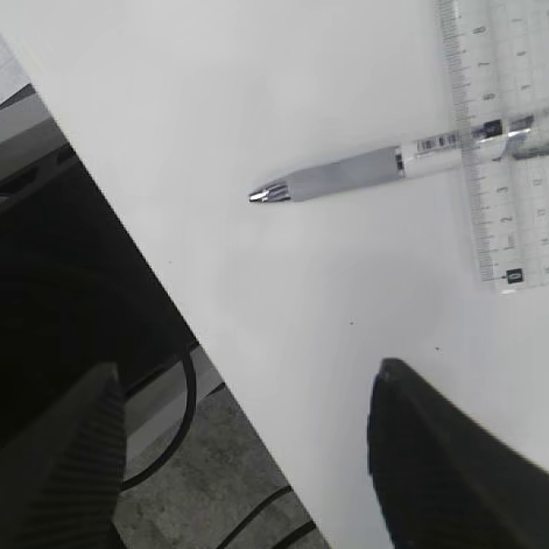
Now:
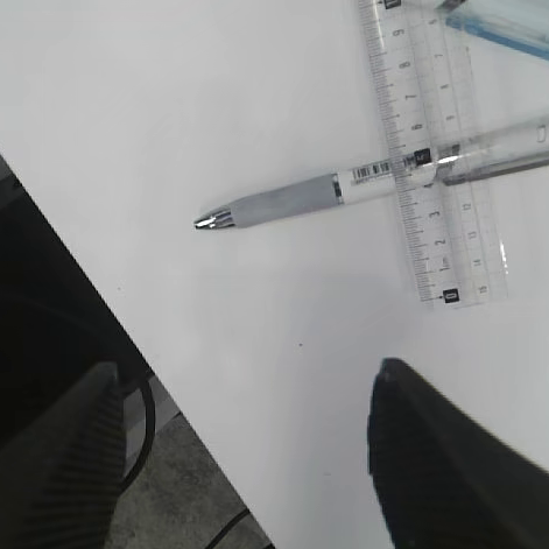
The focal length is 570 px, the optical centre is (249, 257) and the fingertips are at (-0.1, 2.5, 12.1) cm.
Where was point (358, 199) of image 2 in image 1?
[421, 173]
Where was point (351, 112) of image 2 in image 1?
[419, 81]
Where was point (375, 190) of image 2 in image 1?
[440, 164]
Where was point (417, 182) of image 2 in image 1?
[486, 155]
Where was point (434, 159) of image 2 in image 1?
[505, 131]
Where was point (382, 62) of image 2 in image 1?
[455, 27]
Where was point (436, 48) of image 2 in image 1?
[515, 13]
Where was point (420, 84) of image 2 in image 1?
[494, 51]
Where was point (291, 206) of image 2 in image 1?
[350, 180]
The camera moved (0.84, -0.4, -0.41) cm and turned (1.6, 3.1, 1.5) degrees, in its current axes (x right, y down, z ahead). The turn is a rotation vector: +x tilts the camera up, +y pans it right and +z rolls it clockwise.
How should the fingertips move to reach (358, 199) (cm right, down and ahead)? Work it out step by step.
Same point in image 1: (421, 173)
Lens distortion: small
Without the rotation = (421, 173) rotated by (-1.6, -3.1, -1.5) degrees = (385, 186)
Shift in x = 385 - 358 = 27 px
Pixels from centre = 385 - 249 = 136 px
Depth = (focal length × move right - pixels from centre × move ahead) / shift = (570 × 0.84 - 136 × (-0.41)) / 27 = (478.8 - (-55.76)) / 27 = 534.56 / 27 = 19.8 cm
Right of the camera = (x - centre x) × depth / focal length = (358 - 249) × 19.8 / 570 = 3.8 cm
Down from the camera = (y - centre y) × depth / focal length = (199 - 257) × 19.8 / 570 = -2.0 cm
From the fingertips = (right, down, depth) - fingertips = (3.8, -2.0, 19.8) - (-0.1, 2.5, 12.1) = (3.9, -4.5, 7.7) cm
Between the fingers? no
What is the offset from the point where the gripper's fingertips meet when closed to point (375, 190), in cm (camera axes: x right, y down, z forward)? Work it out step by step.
Same point in image 1: (440, 164)
Lens distortion: small
Without the rotation = (440, 164) rotated by (-1.6, -3.1, -1.5) degrees = (403, 177)
Shift in x = 403 - 375 = 28 px
Pixels from centre = 403 - 249 = 154 px
Depth = (focal length × move right - pixels from centre × move ahead) / shift = (570 × 0.84 - 154 × (-0.41)) / 28 = (478.8 - (-63.14)) / 28 = 541.94 / 28 = 19.4 cm
Right of the camera = (x - centre x) × depth / focal length = (375 - 249) × 19.4 / 570 = 4.3 cm
Down from the camera = (y - centre y) × depth / focal length = (190 - 257) × 19.4 / 570 = -2.3 cm
From the fingertips = (right, down, depth) - fingertips = (4.3, -2.3, 19.4) - (-0.1, 2.5, 12.1) = (4.4, -4.8, 7.3) cm
Between the fingers? no
